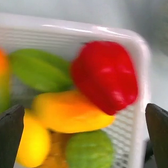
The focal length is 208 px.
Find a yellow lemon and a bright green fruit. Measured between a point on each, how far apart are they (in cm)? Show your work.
Yellow lemon: at (33, 142), depth: about 27.6 cm
Bright green fruit: at (89, 153), depth: about 28.2 cm
Offset in the image plane: about 7.7 cm
Depth offset = 28.2 - 27.6 = 0.6 cm
Total distance = sqrt(offset in the image plane^2 + depth offset^2) = sqrt(7.7^2 + 0.6^2) = 7.7 cm
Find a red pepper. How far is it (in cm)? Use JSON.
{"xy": [105, 75], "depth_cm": 23.6}
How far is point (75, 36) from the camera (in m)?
0.250
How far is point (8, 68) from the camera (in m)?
0.274
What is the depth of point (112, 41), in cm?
26.5
